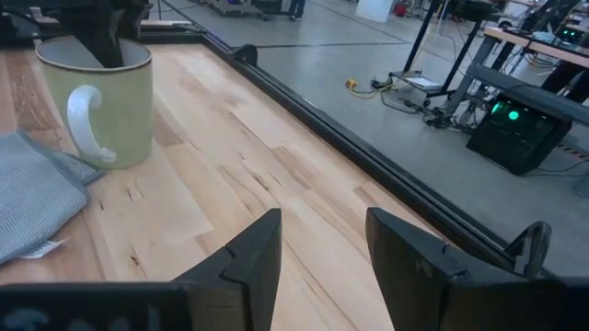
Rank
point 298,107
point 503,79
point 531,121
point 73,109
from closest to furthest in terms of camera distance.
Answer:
1. point 73,109
2. point 298,107
3. point 531,121
4. point 503,79

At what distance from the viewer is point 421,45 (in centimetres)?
333.5

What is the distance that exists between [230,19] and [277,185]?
454.4cm

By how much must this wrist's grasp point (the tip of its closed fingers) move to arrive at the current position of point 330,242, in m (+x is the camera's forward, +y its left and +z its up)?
(0.204, -0.026, -0.061)

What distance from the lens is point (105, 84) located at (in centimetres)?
26.4

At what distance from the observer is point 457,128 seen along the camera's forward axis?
2.743 meters

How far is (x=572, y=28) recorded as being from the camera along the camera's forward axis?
2.219 metres

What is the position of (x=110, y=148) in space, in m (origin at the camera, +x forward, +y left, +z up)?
(0.305, 0.190, 0.019)

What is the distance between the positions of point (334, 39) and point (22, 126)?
4.478m

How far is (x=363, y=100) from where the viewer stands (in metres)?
2.872

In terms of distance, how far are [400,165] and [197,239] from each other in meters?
1.966

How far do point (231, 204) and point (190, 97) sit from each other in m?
0.256

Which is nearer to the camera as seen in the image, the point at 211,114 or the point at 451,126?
the point at 211,114

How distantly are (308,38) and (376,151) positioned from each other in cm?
269.4

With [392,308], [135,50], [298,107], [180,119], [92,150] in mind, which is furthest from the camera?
[298,107]

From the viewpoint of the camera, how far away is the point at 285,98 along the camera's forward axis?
534 millimetres

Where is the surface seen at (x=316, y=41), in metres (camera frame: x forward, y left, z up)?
(4.147, -0.287, 1.742)

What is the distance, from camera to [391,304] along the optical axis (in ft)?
0.278

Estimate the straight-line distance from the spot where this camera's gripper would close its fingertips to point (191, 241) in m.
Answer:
0.209

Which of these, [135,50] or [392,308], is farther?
[135,50]

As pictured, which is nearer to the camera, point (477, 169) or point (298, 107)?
point (298, 107)

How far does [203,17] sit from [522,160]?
13.375 feet

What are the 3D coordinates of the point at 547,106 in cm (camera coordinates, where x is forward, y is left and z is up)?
(207.4, -176.6, 42.6)

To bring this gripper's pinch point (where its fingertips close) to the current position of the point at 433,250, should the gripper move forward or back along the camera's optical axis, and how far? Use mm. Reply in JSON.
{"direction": "back", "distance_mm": 39}

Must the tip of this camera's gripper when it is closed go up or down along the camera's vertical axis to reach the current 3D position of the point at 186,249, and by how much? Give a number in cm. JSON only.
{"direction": "down", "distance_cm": 5.7}

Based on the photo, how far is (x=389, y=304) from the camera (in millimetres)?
86

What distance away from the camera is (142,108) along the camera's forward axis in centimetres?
30.6
